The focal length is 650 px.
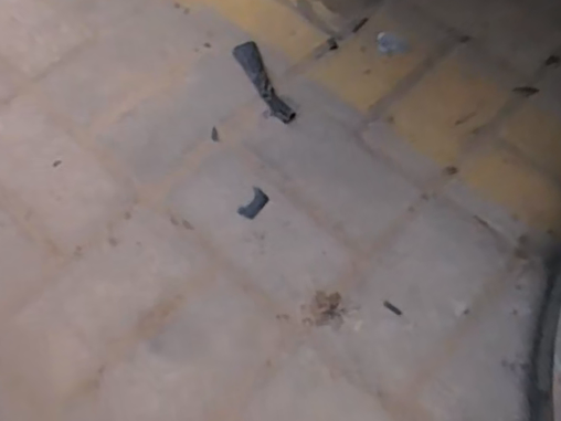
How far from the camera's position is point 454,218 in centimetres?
63.9

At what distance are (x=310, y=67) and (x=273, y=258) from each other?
0.235 meters

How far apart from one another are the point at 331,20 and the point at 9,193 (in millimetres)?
405

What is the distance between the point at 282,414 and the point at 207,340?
9.0 cm

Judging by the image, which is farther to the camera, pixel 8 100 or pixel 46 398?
pixel 8 100

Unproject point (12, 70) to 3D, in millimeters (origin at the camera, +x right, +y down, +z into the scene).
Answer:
(-297, -155, 703)

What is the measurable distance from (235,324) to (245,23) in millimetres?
359

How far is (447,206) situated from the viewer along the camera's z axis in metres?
0.645

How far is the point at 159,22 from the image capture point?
0.747 metres

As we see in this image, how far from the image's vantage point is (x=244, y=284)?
1.938 feet

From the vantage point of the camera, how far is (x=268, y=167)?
2.147 feet

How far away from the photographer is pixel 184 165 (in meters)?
0.649

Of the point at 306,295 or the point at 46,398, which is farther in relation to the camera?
the point at 306,295

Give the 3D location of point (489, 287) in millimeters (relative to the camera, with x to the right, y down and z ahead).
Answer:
(191, 71, 603)

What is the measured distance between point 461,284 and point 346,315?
11.1cm

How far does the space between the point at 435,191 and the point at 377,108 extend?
0.114 m

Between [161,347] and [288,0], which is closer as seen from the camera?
[161,347]

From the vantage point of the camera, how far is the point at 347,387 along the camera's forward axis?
54.9cm

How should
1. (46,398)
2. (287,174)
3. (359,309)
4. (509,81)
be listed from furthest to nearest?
1. (509,81)
2. (287,174)
3. (359,309)
4. (46,398)

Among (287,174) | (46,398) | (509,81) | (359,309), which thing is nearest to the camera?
(46,398)

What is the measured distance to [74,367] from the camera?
0.540 meters

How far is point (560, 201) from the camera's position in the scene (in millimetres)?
649

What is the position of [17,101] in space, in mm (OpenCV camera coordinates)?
(-282, -117, 680)
